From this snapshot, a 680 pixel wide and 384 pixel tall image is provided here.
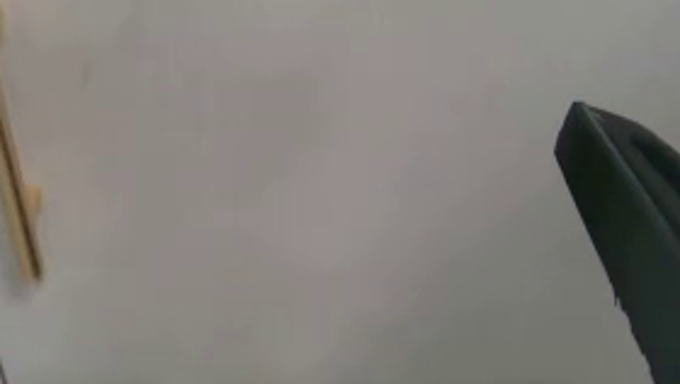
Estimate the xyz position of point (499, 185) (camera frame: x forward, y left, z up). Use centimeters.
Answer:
(35.8, -6.7, 0.3)

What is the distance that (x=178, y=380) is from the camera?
0.42 meters

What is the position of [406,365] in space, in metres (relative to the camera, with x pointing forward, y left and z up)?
(0.448, -0.035, -0.095)

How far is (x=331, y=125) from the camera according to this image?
1.038ft

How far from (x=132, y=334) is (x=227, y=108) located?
15.0cm

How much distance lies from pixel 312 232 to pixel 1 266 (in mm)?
142

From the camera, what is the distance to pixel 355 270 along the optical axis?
38.3 cm

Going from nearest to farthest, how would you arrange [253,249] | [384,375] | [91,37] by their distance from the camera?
[91,37], [253,249], [384,375]

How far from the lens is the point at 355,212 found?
1.163 ft

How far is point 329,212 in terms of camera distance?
0.35m

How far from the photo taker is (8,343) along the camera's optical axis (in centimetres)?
37.8

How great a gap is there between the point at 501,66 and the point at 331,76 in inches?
2.58

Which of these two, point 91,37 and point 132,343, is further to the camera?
point 132,343

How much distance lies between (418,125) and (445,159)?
2.4cm

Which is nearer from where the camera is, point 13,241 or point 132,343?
point 13,241

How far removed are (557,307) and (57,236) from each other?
25.7 centimetres

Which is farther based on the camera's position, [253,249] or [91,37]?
[253,249]

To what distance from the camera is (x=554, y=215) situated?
379 mm

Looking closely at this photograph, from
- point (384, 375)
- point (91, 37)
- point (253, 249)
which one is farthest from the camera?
point (384, 375)

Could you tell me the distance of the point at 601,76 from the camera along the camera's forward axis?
1.070 ft

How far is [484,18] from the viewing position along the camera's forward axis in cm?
29.6

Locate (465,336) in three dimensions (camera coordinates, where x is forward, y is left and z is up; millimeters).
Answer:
(437, -64, -77)

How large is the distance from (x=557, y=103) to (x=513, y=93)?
0.066 feet
